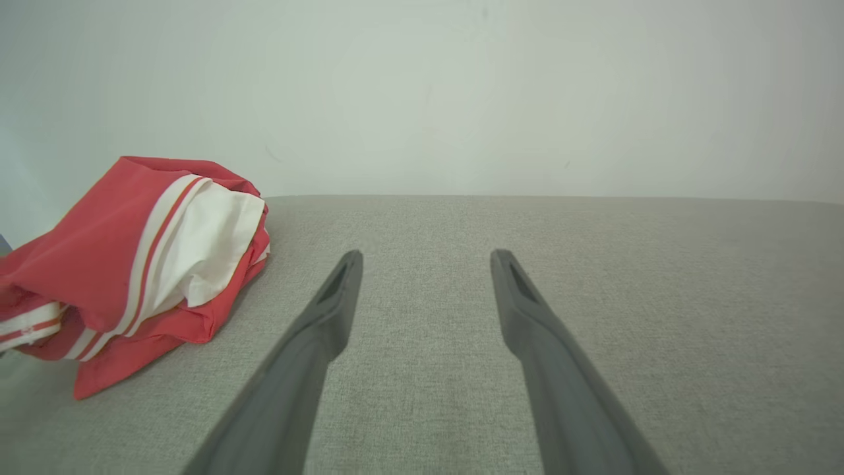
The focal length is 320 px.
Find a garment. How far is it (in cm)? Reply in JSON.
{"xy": [121, 285], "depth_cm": 20.1}
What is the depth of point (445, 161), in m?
0.627
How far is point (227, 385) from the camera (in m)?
0.214
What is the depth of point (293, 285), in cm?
29.2
